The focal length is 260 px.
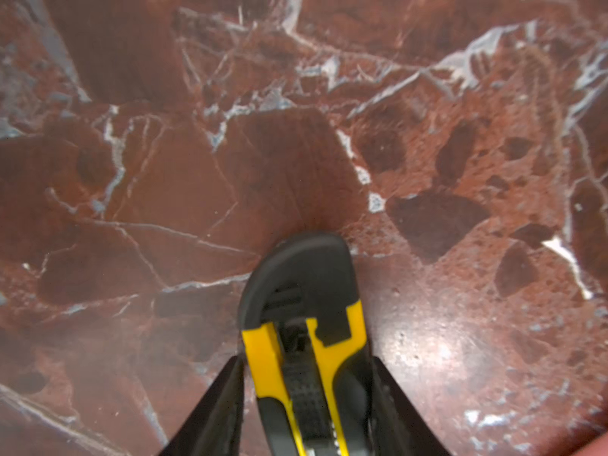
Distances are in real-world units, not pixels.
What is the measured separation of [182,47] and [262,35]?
0.080 feet

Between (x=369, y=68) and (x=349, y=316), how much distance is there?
69 mm

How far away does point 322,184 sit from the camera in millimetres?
83

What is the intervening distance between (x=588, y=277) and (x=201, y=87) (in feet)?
0.46

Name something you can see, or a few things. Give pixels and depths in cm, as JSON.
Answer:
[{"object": "art knife", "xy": [300, 315], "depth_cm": 7.6}]

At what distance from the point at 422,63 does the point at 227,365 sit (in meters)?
0.11

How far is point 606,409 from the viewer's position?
9.6cm

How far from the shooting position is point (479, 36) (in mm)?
72

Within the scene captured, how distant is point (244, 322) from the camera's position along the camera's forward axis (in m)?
0.08

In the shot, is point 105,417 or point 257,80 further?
point 105,417

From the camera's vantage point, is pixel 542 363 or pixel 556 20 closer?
pixel 556 20

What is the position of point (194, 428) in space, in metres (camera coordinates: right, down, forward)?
(-0.027, 0.046, 0.064)

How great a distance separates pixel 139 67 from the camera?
78 mm

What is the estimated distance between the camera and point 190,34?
2.98 inches

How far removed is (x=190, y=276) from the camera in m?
0.09

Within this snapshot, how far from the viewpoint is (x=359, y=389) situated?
7.8 centimetres

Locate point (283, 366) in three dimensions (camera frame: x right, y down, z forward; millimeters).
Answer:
(-6, 40, 79)

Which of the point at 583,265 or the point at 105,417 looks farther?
the point at 105,417
